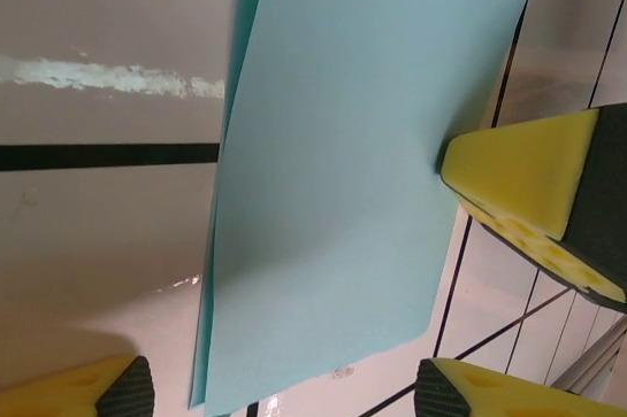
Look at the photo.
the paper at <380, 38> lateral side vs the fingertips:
right
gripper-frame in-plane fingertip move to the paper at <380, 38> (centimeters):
right: 2.4, up: 6.1
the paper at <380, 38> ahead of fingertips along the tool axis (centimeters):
5.0
